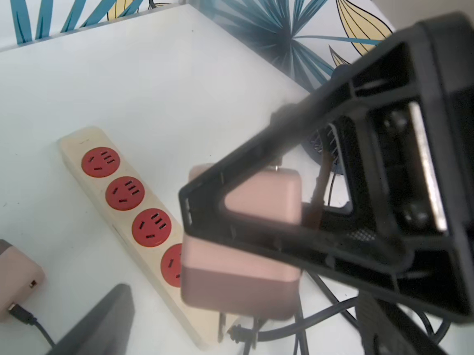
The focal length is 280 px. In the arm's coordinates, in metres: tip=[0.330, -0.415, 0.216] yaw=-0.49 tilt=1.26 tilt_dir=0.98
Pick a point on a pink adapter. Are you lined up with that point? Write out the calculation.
Pink adapter: pixel (234, 280)
Spot straight below the gripper: (243, 293)
Gap right in the image ≈ -0.005 m
Gap up in the image ≈ 0.002 m
Image right, in the arm's axes = (cos(yaw), sin(yaw)) = (cos(-0.49), sin(-0.49)) = (0.882, -0.471)
Image up, in the arm's axes = (-sin(yaw), cos(yaw)) = (0.471, 0.882)
Move = gap right × image right + gap up × image up = -0.005 × (0.882, -0.471) + 0.002 × (0.471, 0.882) = (-0.003, 0.004) m
New position = tip + move = (0.330, -0.415) + (-0.003, 0.004) = (0.327, -0.411) m
Distance to move = √((-0.003)² + 0.004²) = 0.005 m
Lined up (within 0.02 m)? 0.005 < 0.02, so yes
